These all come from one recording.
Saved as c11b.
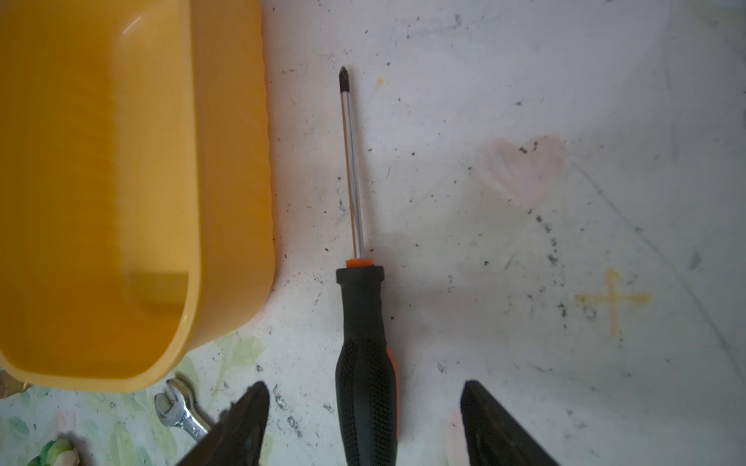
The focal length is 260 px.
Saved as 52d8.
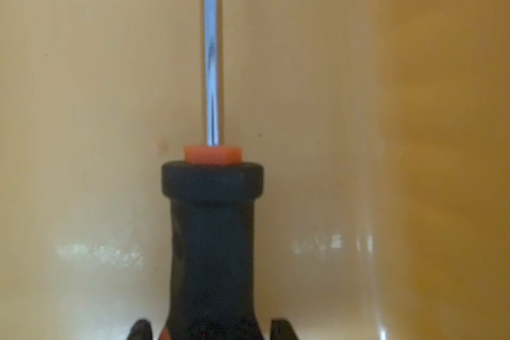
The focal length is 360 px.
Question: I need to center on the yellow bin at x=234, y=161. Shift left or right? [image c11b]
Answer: Left

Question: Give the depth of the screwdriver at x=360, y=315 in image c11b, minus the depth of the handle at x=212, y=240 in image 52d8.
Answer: 0.041 metres

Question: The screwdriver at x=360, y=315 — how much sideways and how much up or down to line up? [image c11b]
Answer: Left: 0.002 metres, up: 0.001 metres

